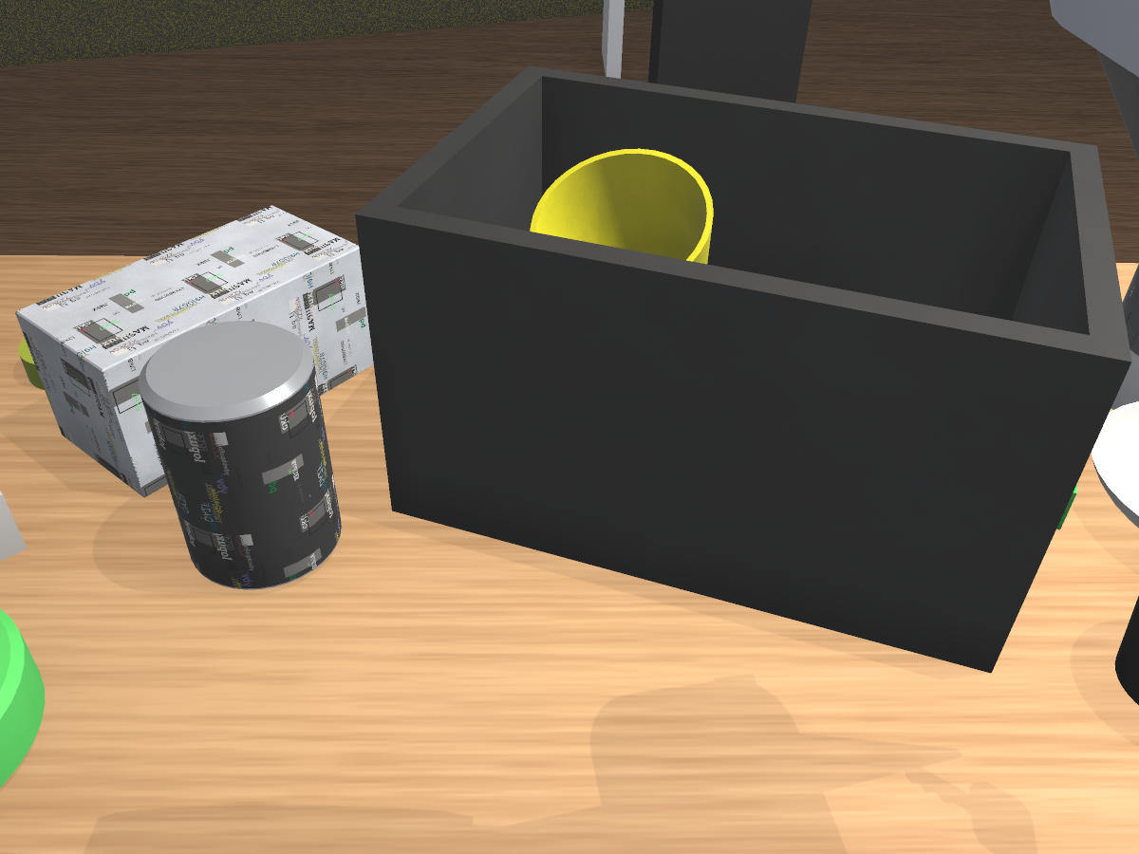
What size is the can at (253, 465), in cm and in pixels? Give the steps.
Actual size ~ 12.5 cm
Edges: (210, 324), (290, 581)
Size in the image = sqrt((290 - 210)**2 + (581 - 324)**2) = 269 px
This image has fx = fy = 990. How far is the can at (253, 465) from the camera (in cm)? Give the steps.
Distance from the camera = focal length * actual size / size in the image = 990 * 12.5 / 269 = 46.0 cm
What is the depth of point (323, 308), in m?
0.57
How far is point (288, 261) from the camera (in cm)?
55.9
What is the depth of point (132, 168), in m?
2.28
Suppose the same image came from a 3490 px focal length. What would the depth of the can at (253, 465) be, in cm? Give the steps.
Distance from the camera = focal length * actual size / size in the image = 3490 * 12.5 / 269 = 162.2 cm
